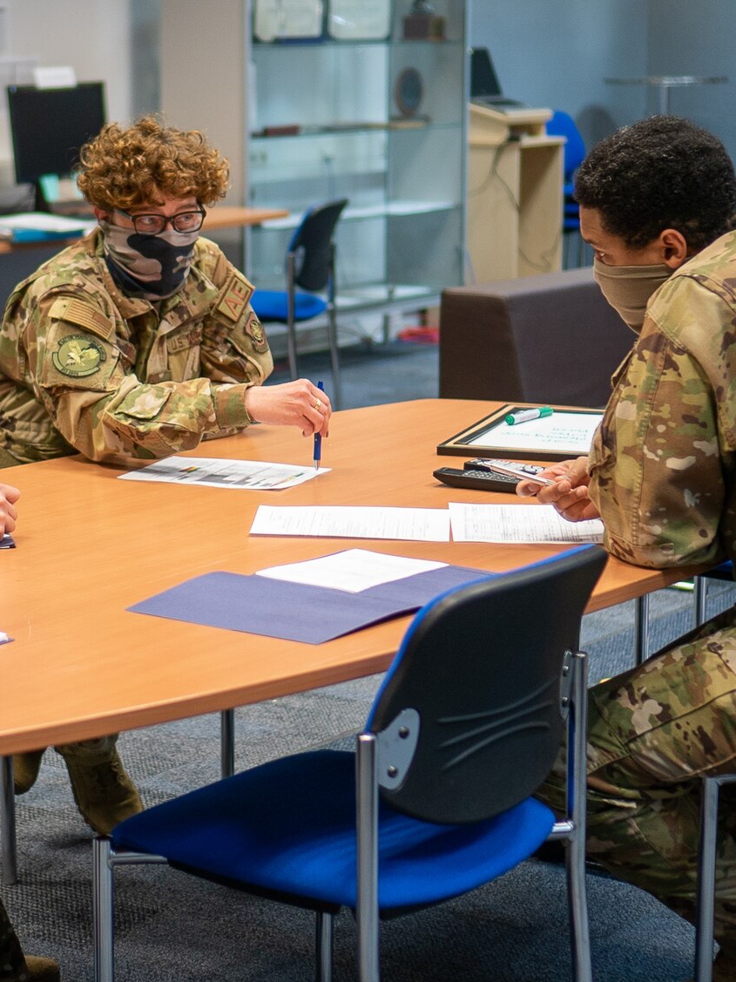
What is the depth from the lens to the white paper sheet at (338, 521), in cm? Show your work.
Edges: (254, 518), (450, 526)
Physical size across the line of sight ≈ 27.2 cm
Size in the image = √((450 - 254)² + (526 - 518)²) = 196 px
Focal length ≈ 1730 px
Depth = focal length × physical size / size in the image = 1730 × 27.2 / 196 = 240.1 cm
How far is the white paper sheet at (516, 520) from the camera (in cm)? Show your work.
Edges: (450, 523), (604, 525)
Physical size across the line of sight ≈ 21.3 cm
Size in the image = √((604 - 450)² + (525 - 523)²) = 154 px
Depth = focal length × physical size / size in the image = 1730 × 21.3 / 154 = 239.3 cm
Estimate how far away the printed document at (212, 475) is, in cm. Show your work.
Edges: (120, 478), (329, 470)
Physical size across the line of sight ≈ 33.3 cm
Size in the image = √((329 - 120)² + (478 - 470)²) = 209 px
Depth = focal length × physical size / size in the image = 1730 × 33.3 / 209 = 275.6 cm
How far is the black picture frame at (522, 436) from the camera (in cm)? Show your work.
Edges: (439, 444), (587, 454)
Physical size across the line of sight ≈ 25.0 cm
Size in the image = √((587 - 439)² + (454 - 444)²) = 148 px
Depth = focal length × physical size / size in the image = 1730 × 25.0 / 148 = 292.2 cm
